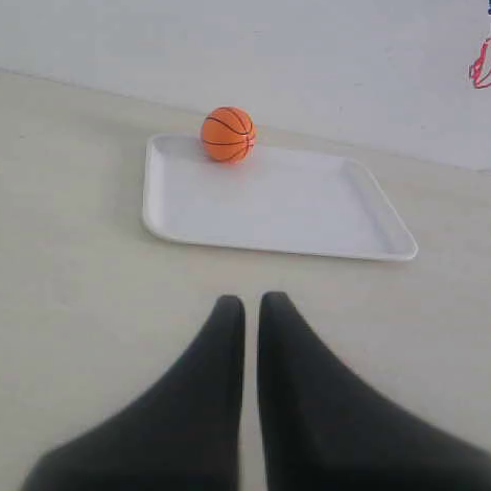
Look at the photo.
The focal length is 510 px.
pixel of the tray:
(285, 204)
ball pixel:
(228, 133)
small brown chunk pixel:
Not in frame.
